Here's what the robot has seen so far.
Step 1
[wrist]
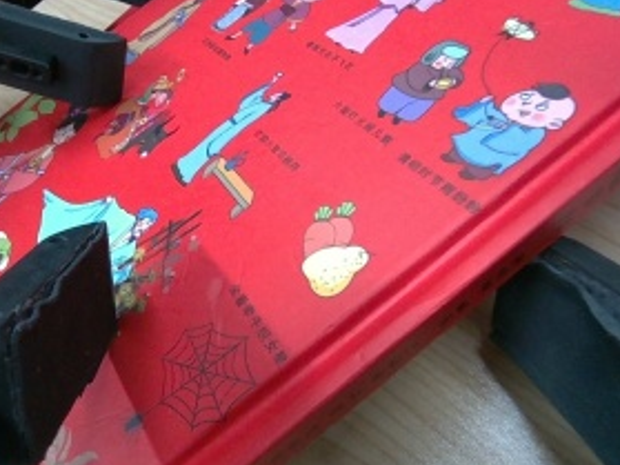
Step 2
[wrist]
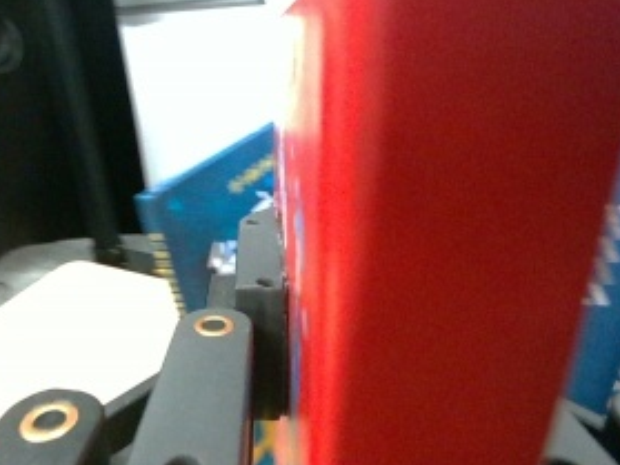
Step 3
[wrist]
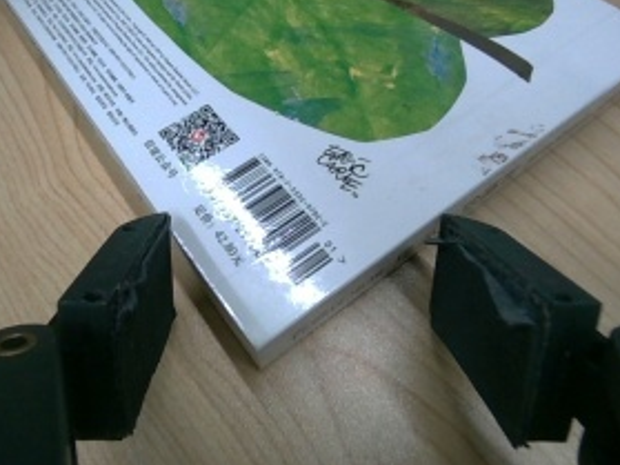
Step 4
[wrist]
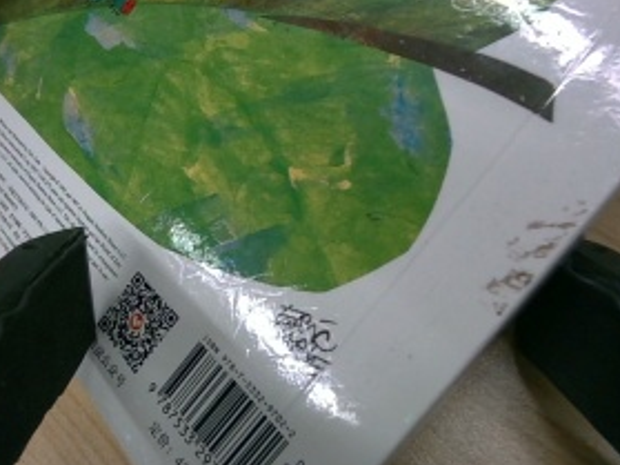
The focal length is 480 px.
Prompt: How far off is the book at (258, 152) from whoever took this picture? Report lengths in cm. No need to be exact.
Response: 9 cm

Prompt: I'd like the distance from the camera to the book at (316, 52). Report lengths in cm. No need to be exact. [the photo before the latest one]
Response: 12 cm

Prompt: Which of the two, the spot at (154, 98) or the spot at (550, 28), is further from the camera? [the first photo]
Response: The spot at (154, 98)

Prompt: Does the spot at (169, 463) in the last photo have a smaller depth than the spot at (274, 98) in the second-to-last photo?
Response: Yes

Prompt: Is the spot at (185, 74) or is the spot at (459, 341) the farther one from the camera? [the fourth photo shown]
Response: The spot at (185, 74)

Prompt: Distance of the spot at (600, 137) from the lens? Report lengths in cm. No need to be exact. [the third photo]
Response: 14 cm

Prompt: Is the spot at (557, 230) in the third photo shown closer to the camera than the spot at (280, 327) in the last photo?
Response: No

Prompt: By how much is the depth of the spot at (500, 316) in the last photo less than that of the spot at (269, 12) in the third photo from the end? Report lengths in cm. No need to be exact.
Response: 143 cm

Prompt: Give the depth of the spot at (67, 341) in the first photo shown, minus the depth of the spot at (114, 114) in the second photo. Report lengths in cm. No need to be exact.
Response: -150 cm

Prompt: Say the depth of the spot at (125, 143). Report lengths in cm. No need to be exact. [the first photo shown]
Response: 13 cm

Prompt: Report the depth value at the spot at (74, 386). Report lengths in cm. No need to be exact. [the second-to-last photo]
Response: 6 cm

